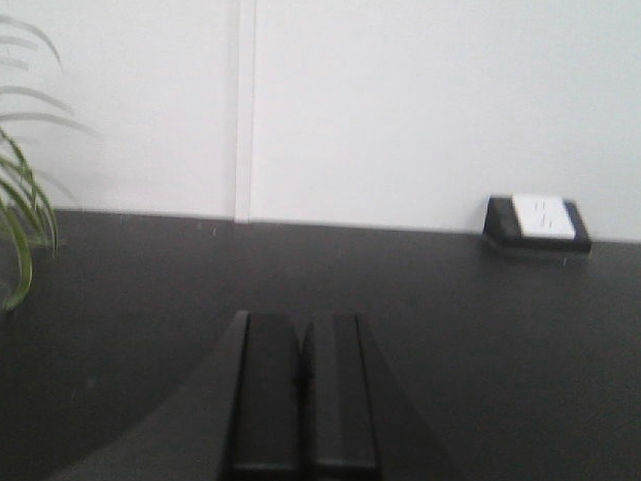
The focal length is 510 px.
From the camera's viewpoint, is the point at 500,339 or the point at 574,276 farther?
the point at 574,276

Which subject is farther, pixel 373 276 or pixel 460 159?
pixel 460 159

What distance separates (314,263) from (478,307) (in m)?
0.211

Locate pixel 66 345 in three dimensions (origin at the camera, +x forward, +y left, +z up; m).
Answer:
(0.503, 0.247, -0.102)

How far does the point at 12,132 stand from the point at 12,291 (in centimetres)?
30.8

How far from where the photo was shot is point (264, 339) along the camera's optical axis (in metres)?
0.108

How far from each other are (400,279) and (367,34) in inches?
14.55

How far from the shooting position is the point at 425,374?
0.455m

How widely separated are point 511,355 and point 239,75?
0.536m

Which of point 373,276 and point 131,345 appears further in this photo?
point 373,276

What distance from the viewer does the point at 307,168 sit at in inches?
32.16

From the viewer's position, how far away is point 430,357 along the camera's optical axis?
0.481 metres

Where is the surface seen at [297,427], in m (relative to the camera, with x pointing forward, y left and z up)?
(0.085, 0.004, -0.030)

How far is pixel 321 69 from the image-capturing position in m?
0.765

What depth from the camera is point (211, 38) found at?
742mm

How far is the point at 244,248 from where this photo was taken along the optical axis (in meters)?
0.712

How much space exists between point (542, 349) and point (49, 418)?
43.5 cm

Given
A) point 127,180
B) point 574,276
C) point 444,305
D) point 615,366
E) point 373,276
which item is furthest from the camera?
point 127,180

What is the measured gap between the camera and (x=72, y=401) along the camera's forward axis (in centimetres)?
43.2

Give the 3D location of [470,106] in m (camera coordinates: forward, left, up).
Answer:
(0.795, -0.230, 0.207)

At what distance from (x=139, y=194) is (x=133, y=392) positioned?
0.453 m

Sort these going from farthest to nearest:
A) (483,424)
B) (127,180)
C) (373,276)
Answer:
(127,180), (373,276), (483,424)

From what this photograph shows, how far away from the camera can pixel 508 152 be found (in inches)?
32.42
